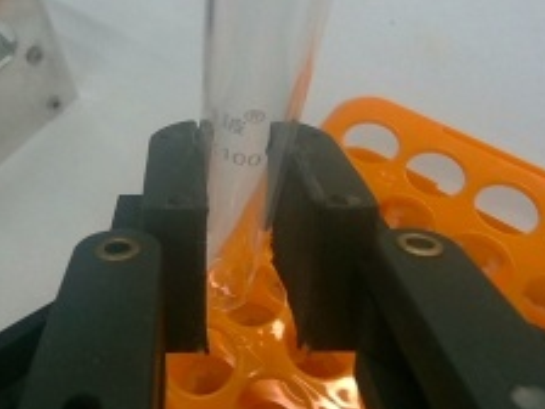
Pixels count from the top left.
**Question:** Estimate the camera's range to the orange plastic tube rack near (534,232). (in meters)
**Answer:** 0.163 meters

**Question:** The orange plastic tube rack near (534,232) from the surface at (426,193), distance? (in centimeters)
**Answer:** 3.0 centimeters

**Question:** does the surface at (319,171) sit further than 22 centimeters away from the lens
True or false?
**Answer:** false

